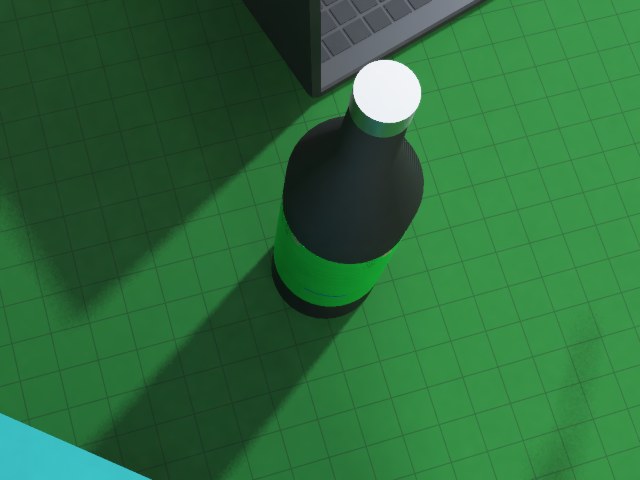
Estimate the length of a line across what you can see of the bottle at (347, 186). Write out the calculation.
Physical span ≈ 7.4 cm
Endpoints: (291, 154), (410, 222)
Apparent span = √((410 − 291)² + (222 − 154)²) = 137 px
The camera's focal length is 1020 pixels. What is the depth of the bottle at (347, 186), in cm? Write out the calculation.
Distance = focal length × physical span / apparent span = 1020 × 7.4 / 137 = 55.1 cm
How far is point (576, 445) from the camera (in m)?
0.713
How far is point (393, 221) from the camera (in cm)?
53.8
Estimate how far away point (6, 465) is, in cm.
36.4
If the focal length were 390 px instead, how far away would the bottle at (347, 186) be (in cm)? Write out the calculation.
Distance = focal length × physical span / apparent span = 390 × 7.4 / 137 = 21.1 cm
